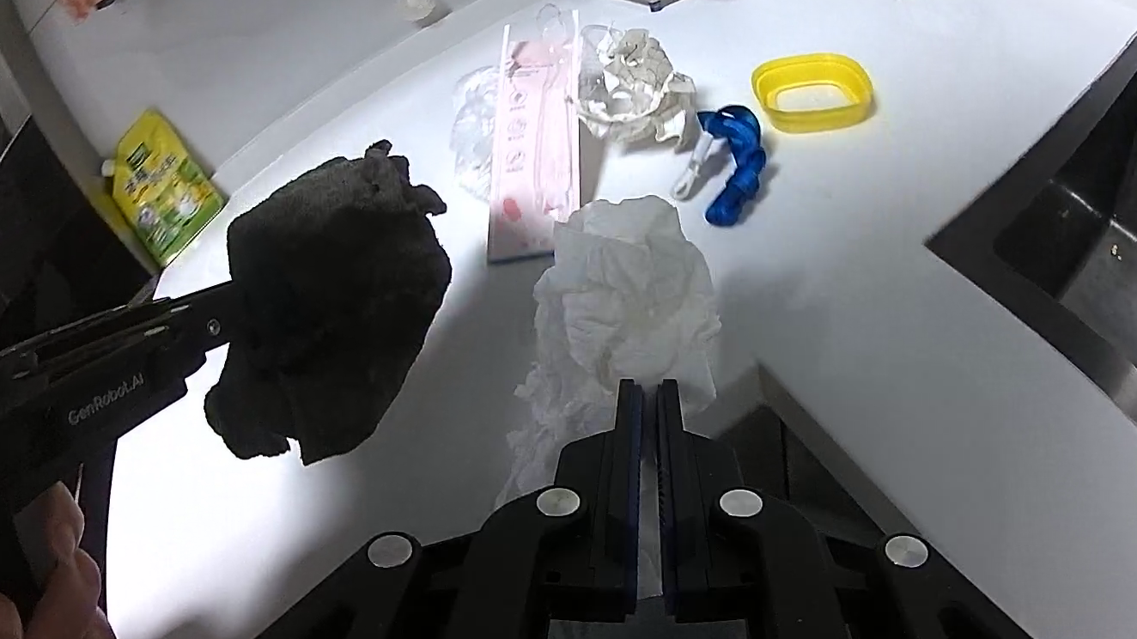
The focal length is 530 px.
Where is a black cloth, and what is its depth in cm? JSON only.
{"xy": [337, 267], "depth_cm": 15.7}
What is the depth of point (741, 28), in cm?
40.8
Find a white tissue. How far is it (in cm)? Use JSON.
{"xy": [629, 298], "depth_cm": 13.2}
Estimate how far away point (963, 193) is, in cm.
22.9
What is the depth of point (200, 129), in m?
0.467
